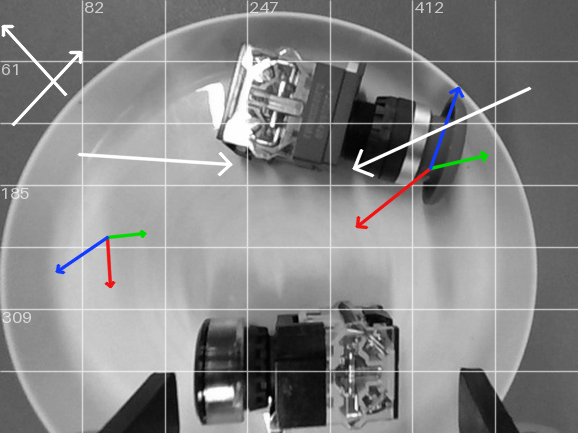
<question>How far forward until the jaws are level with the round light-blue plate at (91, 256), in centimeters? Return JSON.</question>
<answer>{"value_cm": 1.3}</answer>
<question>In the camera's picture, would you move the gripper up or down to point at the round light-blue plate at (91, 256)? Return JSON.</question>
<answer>{"value": "up"}</answer>
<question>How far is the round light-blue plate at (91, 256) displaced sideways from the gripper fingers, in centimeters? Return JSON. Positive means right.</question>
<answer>{"right_cm": -8.5}</answer>
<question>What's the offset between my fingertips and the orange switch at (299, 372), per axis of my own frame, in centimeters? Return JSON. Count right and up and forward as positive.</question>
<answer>{"right_cm": -0.6, "up_cm": 0.7, "forward_cm": -0.9}</answer>
